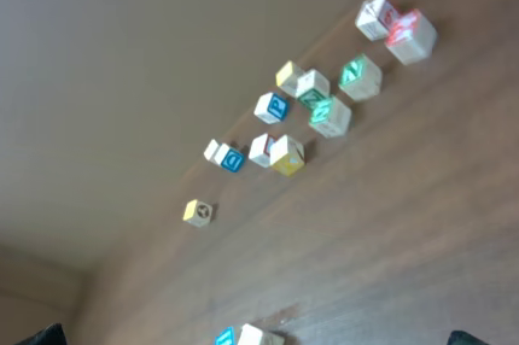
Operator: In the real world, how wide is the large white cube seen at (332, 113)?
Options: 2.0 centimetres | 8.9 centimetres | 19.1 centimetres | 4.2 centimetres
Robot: 4.2 centimetres
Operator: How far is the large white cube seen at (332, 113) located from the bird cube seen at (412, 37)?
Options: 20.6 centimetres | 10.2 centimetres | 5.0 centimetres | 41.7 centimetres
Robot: 10.2 centimetres
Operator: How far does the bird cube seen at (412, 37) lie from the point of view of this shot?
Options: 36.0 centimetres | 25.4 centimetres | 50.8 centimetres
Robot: 36.0 centimetres
